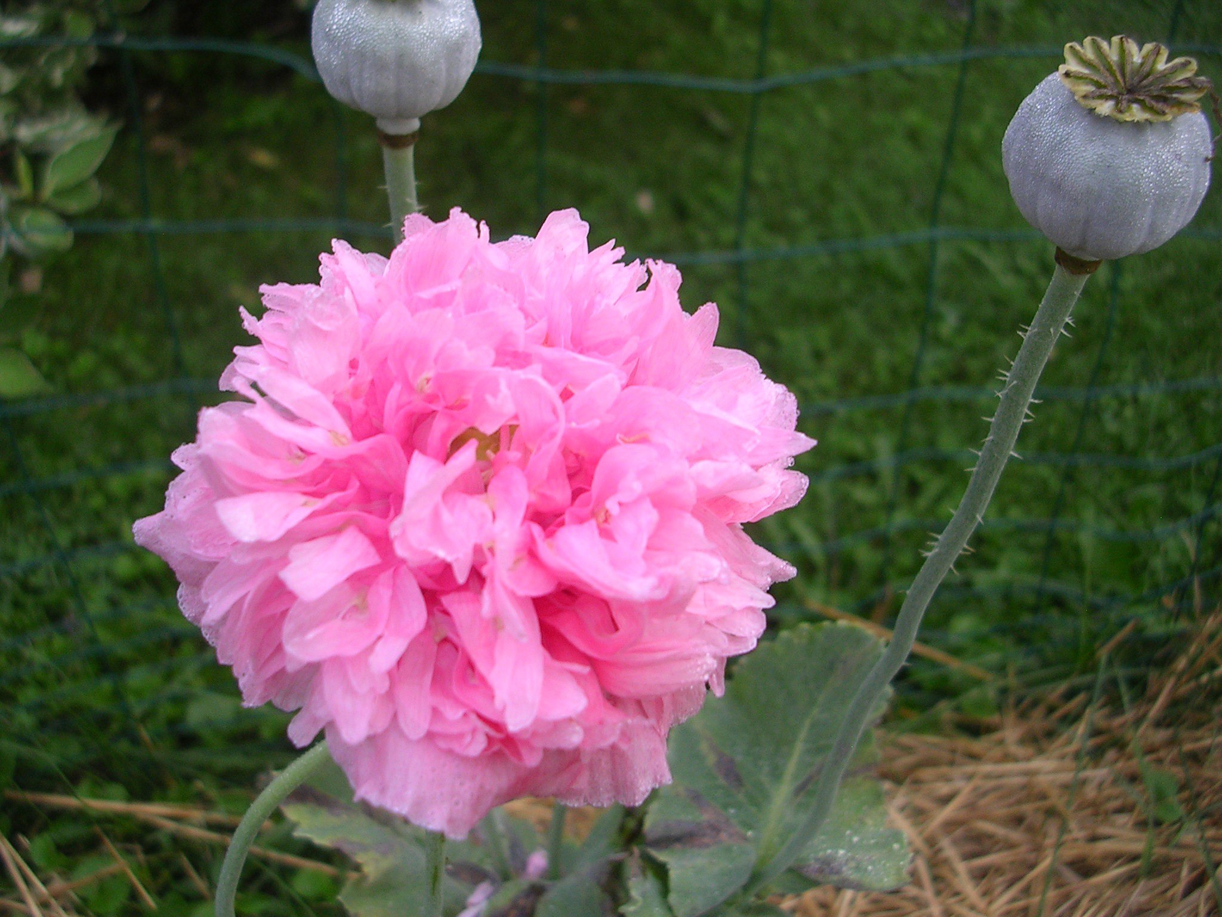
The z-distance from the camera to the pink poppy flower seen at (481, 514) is 30cm.
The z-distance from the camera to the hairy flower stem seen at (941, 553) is 33cm.
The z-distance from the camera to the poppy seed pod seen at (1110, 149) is 29cm.
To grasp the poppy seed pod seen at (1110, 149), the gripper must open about 4cm.
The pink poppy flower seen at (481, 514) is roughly 10cm across.
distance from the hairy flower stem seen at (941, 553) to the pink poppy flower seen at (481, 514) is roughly 9cm
